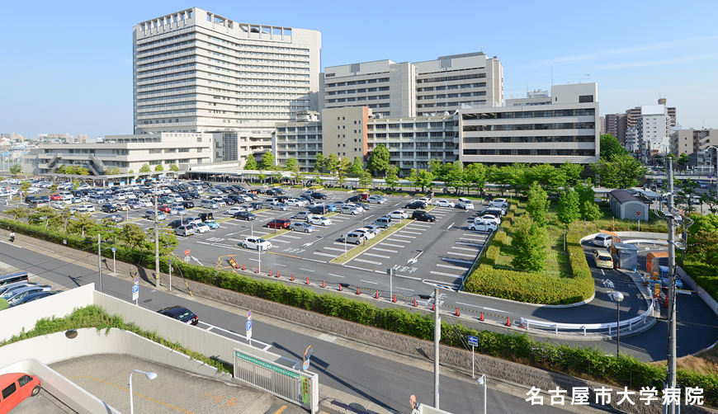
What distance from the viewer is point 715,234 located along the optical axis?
3161cm

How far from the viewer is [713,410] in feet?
53.7

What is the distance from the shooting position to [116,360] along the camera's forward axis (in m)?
24.1

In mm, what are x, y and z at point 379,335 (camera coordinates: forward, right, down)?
(23625, 1129, 7164)

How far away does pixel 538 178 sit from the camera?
6812 centimetres

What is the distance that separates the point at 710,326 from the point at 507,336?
1473 cm

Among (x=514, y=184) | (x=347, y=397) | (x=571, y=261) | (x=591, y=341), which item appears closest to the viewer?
(x=347, y=397)

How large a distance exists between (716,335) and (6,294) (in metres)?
45.5

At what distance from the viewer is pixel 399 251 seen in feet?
142

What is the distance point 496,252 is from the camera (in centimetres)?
3847

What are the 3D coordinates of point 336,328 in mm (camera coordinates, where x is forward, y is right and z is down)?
(25141, -1348, 7232)

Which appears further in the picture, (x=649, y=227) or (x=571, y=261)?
(x=649, y=227)

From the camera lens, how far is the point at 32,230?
4800 centimetres

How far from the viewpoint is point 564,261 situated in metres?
38.8

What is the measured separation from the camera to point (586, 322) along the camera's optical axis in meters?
26.3

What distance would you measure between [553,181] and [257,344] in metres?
58.0

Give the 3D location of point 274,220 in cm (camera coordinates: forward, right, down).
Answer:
(5478, -1095, 176)

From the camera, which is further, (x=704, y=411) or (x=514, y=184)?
(x=514, y=184)

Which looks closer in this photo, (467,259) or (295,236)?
(467,259)

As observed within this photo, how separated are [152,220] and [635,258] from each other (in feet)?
192

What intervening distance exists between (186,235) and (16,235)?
19854 millimetres

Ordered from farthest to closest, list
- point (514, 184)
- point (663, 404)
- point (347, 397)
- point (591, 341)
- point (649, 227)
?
point (514, 184)
point (649, 227)
point (591, 341)
point (347, 397)
point (663, 404)

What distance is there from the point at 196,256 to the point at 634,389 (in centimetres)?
3699
